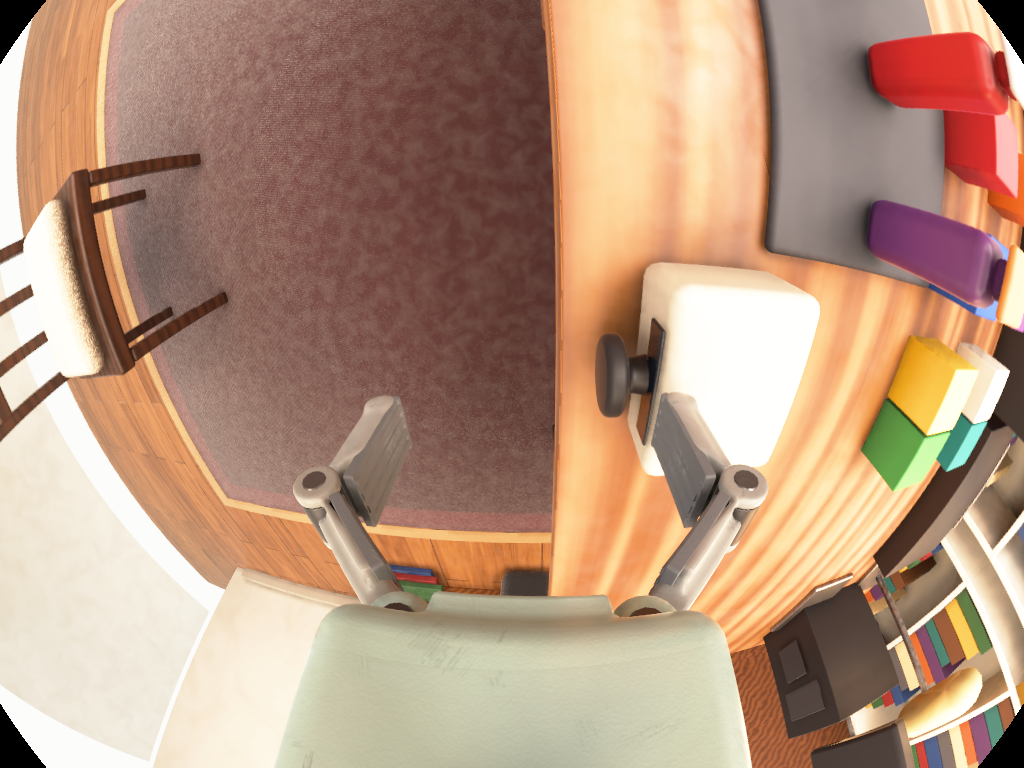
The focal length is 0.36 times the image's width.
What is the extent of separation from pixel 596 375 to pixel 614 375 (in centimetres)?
3.1

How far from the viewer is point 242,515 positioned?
169.6cm

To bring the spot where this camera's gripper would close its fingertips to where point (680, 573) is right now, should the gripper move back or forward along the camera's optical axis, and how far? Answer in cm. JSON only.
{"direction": "back", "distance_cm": 6.9}

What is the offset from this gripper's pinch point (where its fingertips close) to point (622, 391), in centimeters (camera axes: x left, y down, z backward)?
(-4.0, -1.1, -1.3)

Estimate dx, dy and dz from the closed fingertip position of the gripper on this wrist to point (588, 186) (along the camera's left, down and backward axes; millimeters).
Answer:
(-28, -105, -13)

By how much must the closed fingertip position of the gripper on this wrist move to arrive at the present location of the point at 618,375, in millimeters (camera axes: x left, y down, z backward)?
(-38, -17, -12)

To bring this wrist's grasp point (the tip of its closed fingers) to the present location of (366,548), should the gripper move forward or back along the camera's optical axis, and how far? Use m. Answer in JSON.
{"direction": "back", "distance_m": 0.061}

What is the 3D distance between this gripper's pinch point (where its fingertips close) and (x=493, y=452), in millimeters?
1107

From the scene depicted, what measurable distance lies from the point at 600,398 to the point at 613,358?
2.6cm

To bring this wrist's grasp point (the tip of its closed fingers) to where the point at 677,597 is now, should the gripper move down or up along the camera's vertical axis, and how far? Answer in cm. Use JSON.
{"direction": "down", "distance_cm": 3.4}

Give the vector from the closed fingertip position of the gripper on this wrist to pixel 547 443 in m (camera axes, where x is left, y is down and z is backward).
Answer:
(-0.110, 0.183, -1.050)

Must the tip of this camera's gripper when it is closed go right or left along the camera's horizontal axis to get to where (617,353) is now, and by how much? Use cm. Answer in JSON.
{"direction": "right", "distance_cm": 3.8}

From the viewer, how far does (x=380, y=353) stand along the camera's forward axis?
1.043 m

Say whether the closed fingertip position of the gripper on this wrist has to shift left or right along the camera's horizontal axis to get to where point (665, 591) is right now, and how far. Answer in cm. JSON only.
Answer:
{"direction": "right", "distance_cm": 2.8}

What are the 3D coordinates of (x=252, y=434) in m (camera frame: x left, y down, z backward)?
(1.112, 0.216, -1.275)

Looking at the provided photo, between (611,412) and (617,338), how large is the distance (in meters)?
0.033

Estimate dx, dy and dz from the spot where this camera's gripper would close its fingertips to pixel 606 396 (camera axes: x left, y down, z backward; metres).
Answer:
(-0.034, -0.008, -0.018)

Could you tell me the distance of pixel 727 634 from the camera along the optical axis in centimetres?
44.3

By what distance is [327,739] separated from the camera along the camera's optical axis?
0.093ft

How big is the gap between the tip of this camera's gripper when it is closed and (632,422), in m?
0.084
